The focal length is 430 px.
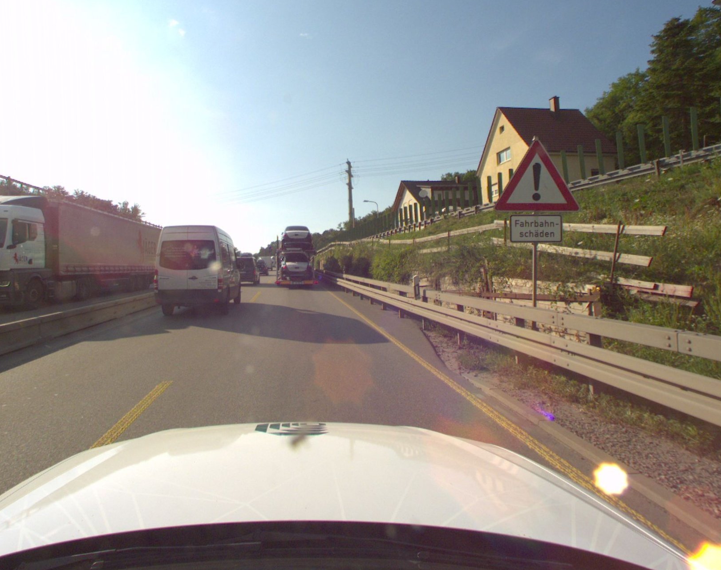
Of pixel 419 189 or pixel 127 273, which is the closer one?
pixel 127 273

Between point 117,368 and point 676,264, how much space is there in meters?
9.08

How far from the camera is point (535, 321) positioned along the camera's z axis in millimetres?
6213

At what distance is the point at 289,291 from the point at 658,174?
16.1 m

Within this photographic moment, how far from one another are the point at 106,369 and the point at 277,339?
337 centimetres

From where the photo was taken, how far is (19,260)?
1228cm

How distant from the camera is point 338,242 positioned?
140 feet

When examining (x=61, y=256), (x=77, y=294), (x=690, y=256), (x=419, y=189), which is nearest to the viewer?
(x=690, y=256)

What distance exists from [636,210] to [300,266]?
1575 cm

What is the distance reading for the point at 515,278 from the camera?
34.0 ft

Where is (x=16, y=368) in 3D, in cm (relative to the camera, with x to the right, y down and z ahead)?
(-513, 124, 570)

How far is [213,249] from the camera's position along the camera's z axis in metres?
10.9

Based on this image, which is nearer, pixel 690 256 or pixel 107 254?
pixel 690 256

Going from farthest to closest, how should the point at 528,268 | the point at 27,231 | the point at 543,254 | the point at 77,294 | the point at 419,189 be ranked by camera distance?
the point at 419,189 > the point at 77,294 > the point at 27,231 > the point at 543,254 > the point at 528,268

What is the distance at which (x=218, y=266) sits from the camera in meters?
11.1

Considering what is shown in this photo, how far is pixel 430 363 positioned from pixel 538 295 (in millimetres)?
3698

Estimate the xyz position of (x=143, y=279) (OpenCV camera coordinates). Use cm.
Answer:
(-1327, -26, 2427)

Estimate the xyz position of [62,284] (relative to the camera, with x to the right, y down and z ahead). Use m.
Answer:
(-11.60, 0.04, 14.98)

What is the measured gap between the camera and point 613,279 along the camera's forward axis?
8.05 meters

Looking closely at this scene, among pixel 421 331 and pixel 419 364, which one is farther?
pixel 421 331

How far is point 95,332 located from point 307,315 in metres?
5.80

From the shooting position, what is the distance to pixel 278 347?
775 centimetres

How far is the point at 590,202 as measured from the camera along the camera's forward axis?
1592 centimetres
